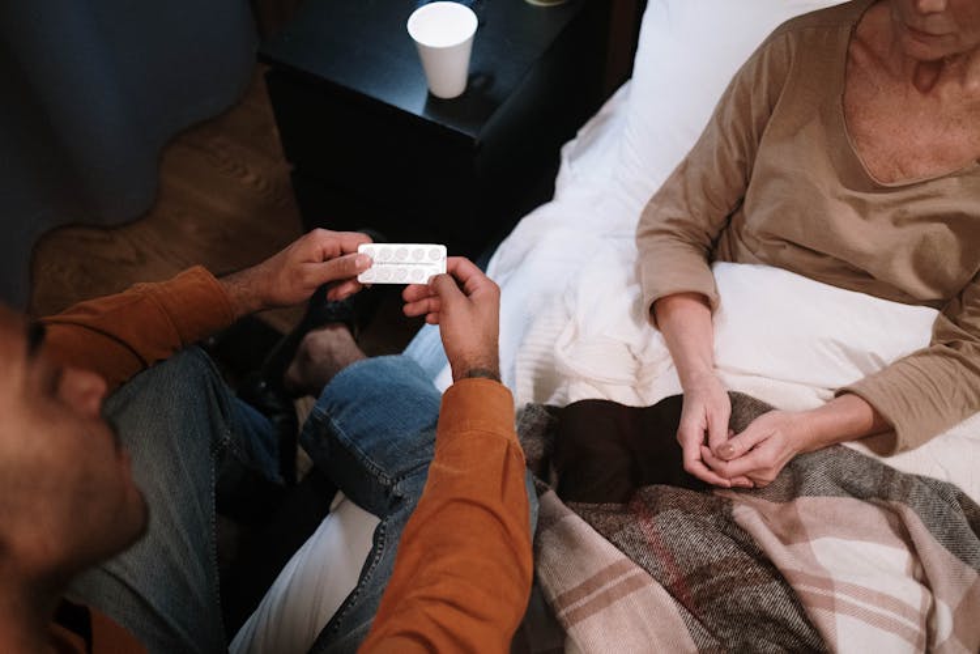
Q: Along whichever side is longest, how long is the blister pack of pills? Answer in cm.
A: approximately 9.3 cm
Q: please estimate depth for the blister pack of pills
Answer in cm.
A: approximately 118.1 cm
